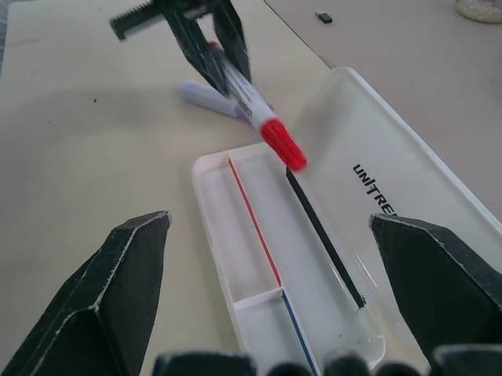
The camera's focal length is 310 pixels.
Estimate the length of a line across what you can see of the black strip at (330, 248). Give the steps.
Real size ~ 12.4 cm
Opposite edges: (286, 171), (363, 306)
Size in the image = sqrt((363 - 286)**2 + (306 - 171)**2) = 155 px
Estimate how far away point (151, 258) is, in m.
0.083
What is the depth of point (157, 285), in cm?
8.6
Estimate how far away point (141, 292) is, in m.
0.075
